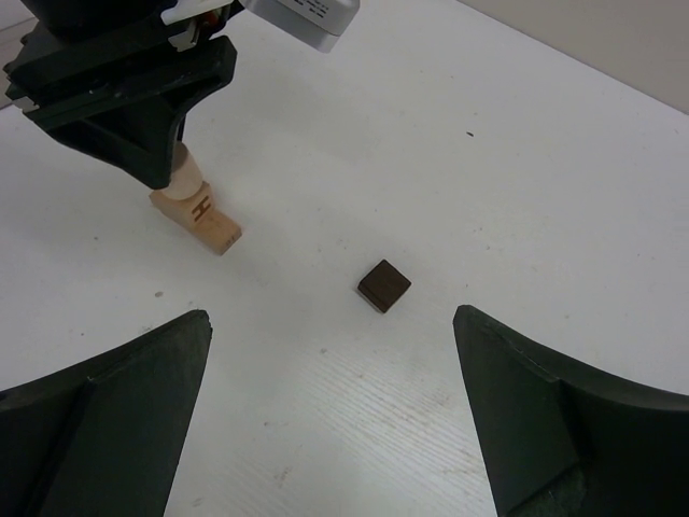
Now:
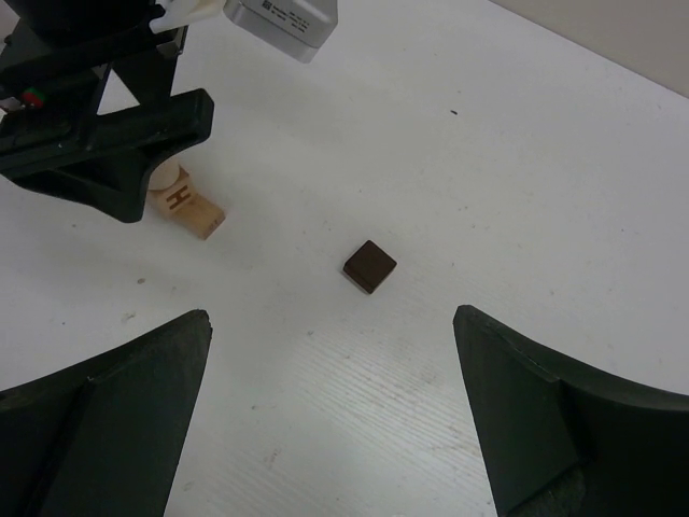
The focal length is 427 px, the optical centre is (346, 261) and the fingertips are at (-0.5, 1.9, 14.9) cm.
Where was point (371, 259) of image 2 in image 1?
[386, 278]
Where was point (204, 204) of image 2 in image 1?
[222, 220]
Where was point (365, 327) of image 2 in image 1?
[378, 347]
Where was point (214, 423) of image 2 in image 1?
[226, 439]
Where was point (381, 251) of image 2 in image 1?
[396, 271]
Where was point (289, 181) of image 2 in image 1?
[305, 199]
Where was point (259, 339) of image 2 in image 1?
[272, 355]
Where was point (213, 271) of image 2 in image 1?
[228, 287]
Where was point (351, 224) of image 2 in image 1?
[366, 243]
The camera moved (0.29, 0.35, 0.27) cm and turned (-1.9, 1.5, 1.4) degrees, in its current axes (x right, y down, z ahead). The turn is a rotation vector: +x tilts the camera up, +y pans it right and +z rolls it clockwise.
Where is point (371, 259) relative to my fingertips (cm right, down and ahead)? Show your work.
In image 1: (386, 278)
Lens distortion: small
With the camera's turn undone = (386, 278) rotated by (1.9, -1.5, -1.4) degrees = (375, 263)
Disparity in x = 375 - 371 = 4 px, too small to triangulate
Estimated depth ≈ 32.6 cm
Right of the camera = (x - centre x) · depth / focal length = (371 - 346) · 32.6 / 427 = 1.9 cm
Down from the camera = (y - centre y) · depth / focal length = (259 - 261) · 32.6 / 427 = -0.2 cm
Offset = (right, down, depth) - fingertips = (1.9, -0.2, 32.6) - (-0.5, 1.9, 14.9) = (2.4, -2.1, 17.7) cm
Would the fingertips close on that exact spot? no
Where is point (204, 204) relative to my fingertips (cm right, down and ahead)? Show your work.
In image 1: (222, 220)
Lens distortion: small
With the camera's turn undone = (222, 220) rotated by (1.9, -1.5, -1.4) degrees = (208, 208)
Disparity in x = 208 - 204 = 4 px, too small to triangulate
Estimated depth ≈ 32.8 cm
Right of the camera = (x - centre x) · depth / focal length = (204 - 346) · 32.8 / 427 = -10.9 cm
Down from the camera = (y - centre y) · depth / focal length = (204 - 261) · 32.8 / 427 = -4.4 cm
Offset = (right, down, depth) - fingertips = (-10.9, -4.4, 32.8) - (-0.5, 1.9, 14.9) = (-10.4, -6.3, 17.9) cm
Would the fingertips close on that exact spot? no
